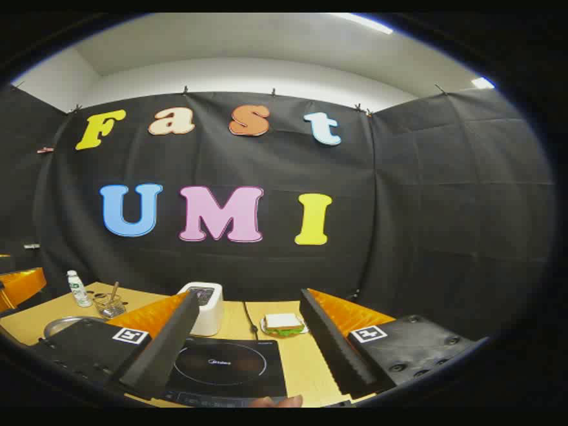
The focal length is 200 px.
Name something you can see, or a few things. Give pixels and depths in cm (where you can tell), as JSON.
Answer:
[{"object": "cooktop", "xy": [228, 365], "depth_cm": 28.5}, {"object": "sandwich", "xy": [283, 323], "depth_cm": 50.6}, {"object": "utensil", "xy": [113, 306]}]

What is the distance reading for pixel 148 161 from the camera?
0.756 metres

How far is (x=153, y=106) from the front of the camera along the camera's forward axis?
2.418ft

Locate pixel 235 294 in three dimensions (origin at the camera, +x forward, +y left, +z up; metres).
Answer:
(0.837, 0.217, -0.441)

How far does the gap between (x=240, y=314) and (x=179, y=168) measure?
0.770 meters

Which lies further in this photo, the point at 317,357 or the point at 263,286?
the point at 263,286

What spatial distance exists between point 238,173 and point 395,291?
1.034m

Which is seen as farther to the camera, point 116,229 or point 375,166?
point 375,166

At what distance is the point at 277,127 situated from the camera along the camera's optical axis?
88.5cm

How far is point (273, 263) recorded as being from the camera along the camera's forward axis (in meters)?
0.869

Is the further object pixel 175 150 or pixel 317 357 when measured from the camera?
pixel 175 150

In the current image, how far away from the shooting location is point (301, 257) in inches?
35.16

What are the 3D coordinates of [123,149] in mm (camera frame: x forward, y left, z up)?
(688, 796, 406)

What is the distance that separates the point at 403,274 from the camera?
79.4 centimetres

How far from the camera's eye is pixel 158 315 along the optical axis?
3.31 inches

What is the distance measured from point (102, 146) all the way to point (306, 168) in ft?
3.529

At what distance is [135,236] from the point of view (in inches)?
29.46

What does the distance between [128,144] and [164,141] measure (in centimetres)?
21.9
